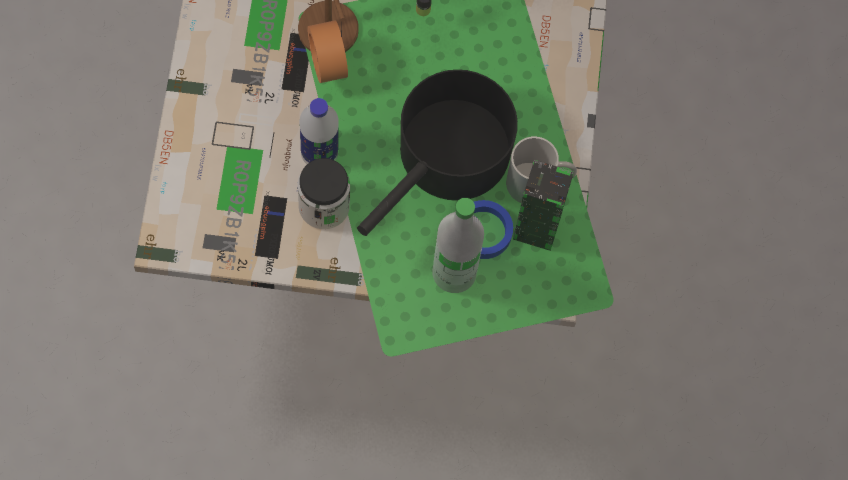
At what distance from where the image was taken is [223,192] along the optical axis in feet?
11.344

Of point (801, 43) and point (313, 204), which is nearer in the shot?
point (313, 204)

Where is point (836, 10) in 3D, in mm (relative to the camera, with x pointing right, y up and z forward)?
(904, 503, 4372)

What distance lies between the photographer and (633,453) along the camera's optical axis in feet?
13.096

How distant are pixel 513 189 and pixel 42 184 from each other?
1177 millimetres

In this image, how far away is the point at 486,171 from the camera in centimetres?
337.1

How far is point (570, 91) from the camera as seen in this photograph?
139.98 inches

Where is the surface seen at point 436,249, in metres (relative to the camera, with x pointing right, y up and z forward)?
(0.021, -0.016, 3.298)

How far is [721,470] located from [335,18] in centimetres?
121.4

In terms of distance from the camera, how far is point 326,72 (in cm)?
341.9

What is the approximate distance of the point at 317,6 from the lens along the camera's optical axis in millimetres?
3579

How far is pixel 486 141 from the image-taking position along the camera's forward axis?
11.511ft

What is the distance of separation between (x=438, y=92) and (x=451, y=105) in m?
0.047

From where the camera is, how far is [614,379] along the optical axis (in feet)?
13.274

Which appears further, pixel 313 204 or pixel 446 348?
pixel 446 348

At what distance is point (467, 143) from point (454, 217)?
0.355m

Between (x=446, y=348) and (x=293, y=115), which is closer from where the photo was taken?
(x=293, y=115)
